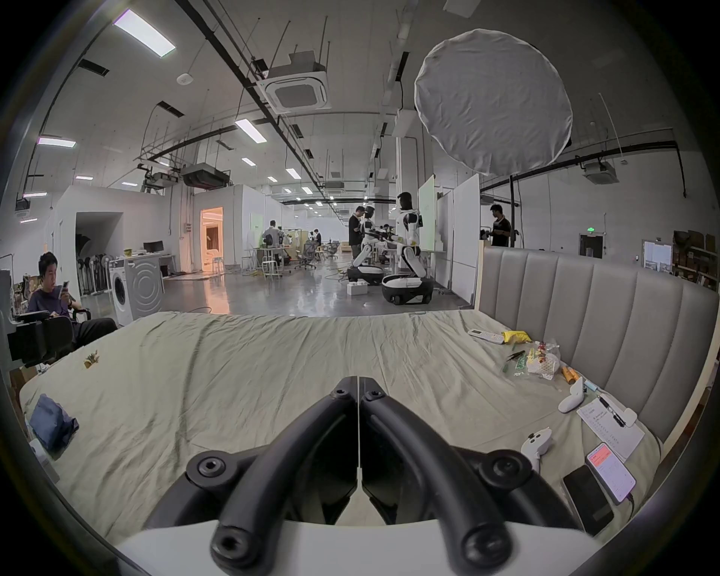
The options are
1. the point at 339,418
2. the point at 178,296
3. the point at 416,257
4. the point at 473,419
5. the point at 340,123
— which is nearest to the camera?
the point at 339,418

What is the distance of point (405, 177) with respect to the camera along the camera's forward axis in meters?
5.534

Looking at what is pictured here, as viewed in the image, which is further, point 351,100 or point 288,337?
point 351,100

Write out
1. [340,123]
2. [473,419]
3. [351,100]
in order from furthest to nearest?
[340,123] > [351,100] > [473,419]

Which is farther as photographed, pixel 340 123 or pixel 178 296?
pixel 340 123

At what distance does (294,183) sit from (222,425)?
8.190 metres

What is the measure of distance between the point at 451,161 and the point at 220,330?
291.73 inches

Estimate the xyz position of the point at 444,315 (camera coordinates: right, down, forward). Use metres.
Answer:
(0.417, 0.136, 0.999)

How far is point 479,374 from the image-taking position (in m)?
0.505

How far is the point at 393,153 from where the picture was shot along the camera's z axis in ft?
20.335

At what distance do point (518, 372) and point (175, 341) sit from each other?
47.75 inches

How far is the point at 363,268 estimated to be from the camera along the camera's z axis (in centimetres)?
405.4

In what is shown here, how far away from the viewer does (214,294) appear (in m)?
3.647

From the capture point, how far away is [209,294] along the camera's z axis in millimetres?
3642

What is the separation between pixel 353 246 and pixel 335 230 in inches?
101.38

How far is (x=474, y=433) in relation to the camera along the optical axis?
315 millimetres

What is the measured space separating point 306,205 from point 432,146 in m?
4.823

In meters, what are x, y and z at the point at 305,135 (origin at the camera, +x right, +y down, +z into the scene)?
(-1.810, -5.088, 5.741)

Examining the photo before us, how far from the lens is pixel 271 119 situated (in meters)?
3.328

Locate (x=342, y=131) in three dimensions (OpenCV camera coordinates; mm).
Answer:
(-582, -5039, 5606)

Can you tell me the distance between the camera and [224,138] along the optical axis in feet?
15.617

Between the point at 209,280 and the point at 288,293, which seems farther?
the point at 209,280

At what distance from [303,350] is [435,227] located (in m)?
3.805
